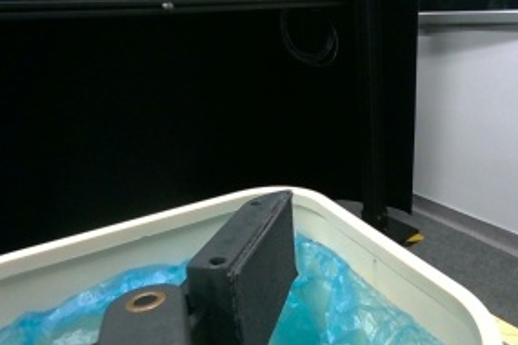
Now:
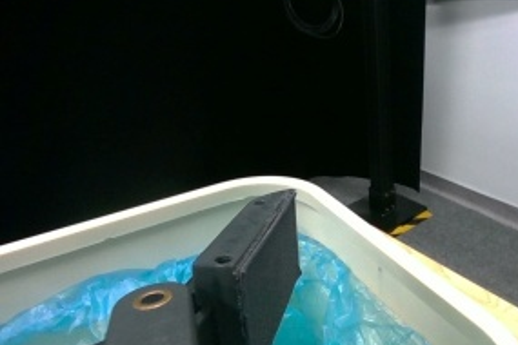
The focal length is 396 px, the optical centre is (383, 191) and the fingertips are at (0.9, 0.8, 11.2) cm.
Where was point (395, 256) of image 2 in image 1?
[389, 248]
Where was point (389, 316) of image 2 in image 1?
[383, 301]
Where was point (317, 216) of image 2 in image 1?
[320, 220]
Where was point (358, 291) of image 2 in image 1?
[356, 282]
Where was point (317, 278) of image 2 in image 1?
[319, 275]
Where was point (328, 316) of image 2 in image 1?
[329, 305]
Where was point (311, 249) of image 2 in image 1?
[315, 249]
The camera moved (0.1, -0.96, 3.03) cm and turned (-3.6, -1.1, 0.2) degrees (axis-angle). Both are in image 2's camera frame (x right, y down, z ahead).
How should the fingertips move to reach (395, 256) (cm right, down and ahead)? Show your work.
Same point in image 1: (389, 248)
Lens distortion: small
With the camera's turn undone = (389, 248) rotated by (3.6, 1.1, -0.2) degrees = (397, 223)
Parallax in y = 223 - 256 = -33 px
Pixels from centre = 223 - 191 = 32 px
Depth = (focal length × move down - pixels from centre × move ahead) / parallax = (396 × (-0.96) - 32 × 3.03) / (-33) = (-380.16 - 96.96) / (-33) = -477.12 / (-33) = 14.5 cm
Right of the camera = (x - centre x) × depth / focal length = (395 - 383) × 14.5 / 396 = 0.4 cm
Down from the camera = (y - centre y) × depth / focal length = (256 - 191) × 14.5 / 396 = 2.4 cm
From the fingertips = (right, down, depth) - fingertips = (0.4, 2.4, 14.5) - (0.9, 0.8, 11.2) = (-0.5, 1.6, 3.3) cm
Would the fingertips close on that exact spot? no
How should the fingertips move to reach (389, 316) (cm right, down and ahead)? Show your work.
Same point in image 1: (383, 301)
Lens distortion: small
With the camera's turn undone = (383, 301) rotated by (3.6, 1.1, -0.2) degrees = (391, 275)
Parallax in y = 275 - 316 = -41 px
Pixels from centre = 275 - 191 = 84 px
Depth = (focal length × move down - pixels from centre × move ahead) / parallax = (396 × (-0.96) - 84 × 3.03) / (-41) = (-380.16 - 254.52) / (-41) = -634.68 / (-41) = 15.5 cm
Right of the camera = (x - centre x) × depth / focal length = (389 - 383) × 15.5 / 396 = 0.2 cm
Down from the camera = (y - centre y) × depth / focal length = (316 - 191) × 15.5 / 396 = 4.9 cm
From the fingertips = (right, down, depth) - fingertips = (0.2, 4.9, 15.5) - (0.9, 0.8, 11.2) = (-0.7, 4.1, 4.3) cm
Would the fingertips close on that exact spot? no
